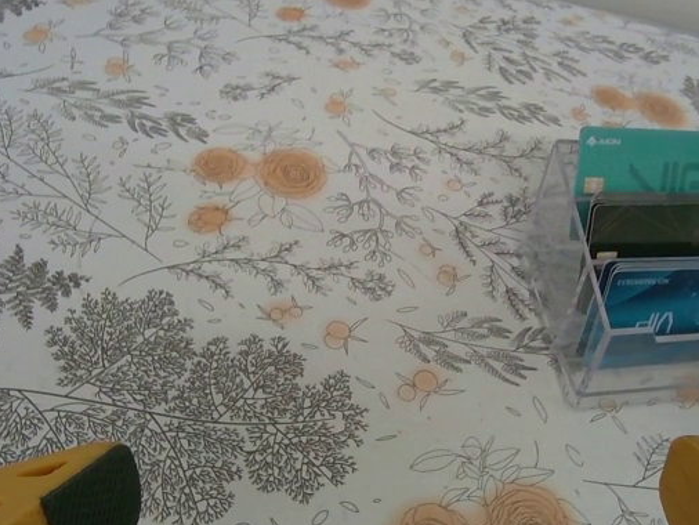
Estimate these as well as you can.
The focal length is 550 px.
The fingertips would draw even with the card holder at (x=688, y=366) after a forward move of 16 centimeters.
The arm's lateral step to align the jaws with the card holder is 15 centimeters right.
